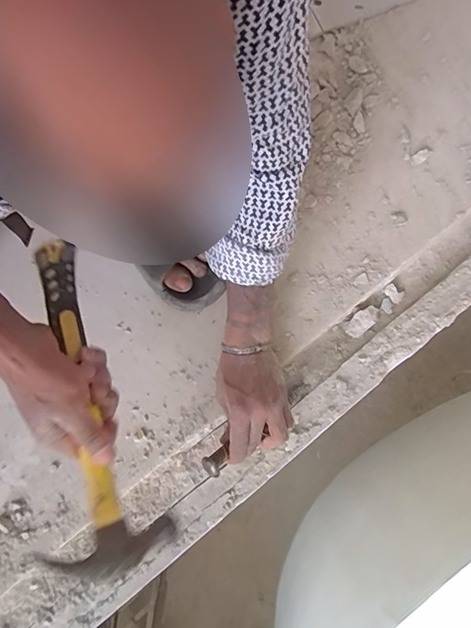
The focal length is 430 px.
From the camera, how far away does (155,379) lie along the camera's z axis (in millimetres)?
564

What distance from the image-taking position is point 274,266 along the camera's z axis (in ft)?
1.45

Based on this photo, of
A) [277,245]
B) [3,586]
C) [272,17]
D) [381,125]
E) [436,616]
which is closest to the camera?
[272,17]

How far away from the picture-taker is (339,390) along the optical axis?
1.898 feet

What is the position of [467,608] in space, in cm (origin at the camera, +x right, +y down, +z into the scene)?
(49.5, 62.8, 88.2)

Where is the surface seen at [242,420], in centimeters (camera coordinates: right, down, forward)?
(0.8, 12.1, 48.5)

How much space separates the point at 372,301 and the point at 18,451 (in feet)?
1.71

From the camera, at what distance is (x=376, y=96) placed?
24.44 inches

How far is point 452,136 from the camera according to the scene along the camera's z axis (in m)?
0.60

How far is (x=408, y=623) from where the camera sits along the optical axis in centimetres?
91.1

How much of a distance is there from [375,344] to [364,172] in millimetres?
245

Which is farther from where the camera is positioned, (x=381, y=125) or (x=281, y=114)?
(x=381, y=125)

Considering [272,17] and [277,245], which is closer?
[272,17]

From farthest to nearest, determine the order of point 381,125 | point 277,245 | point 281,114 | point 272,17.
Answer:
point 381,125 > point 277,245 > point 281,114 > point 272,17

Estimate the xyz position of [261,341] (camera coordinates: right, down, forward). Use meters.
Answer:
(0.032, 0.033, 0.510)

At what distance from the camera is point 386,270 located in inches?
22.33

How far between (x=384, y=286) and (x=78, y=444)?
17.63 inches

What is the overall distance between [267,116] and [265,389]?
0.969 feet

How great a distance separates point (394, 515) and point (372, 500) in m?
0.12

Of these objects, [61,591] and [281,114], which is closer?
[281,114]

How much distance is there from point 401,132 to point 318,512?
1725mm

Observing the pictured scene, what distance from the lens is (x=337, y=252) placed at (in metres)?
0.58

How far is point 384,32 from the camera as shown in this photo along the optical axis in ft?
2.15
